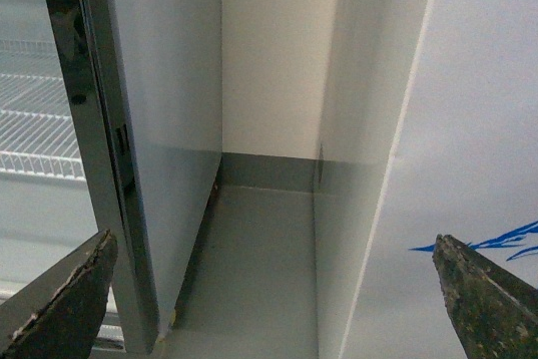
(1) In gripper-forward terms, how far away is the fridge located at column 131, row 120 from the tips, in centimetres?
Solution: 27.2 centimeters
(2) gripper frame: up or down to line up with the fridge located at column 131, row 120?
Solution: down
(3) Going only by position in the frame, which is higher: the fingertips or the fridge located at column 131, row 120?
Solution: the fridge located at column 131, row 120
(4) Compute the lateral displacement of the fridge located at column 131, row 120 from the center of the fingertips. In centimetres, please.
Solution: left: 11.0 centimeters
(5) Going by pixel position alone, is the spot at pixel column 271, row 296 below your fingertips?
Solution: yes
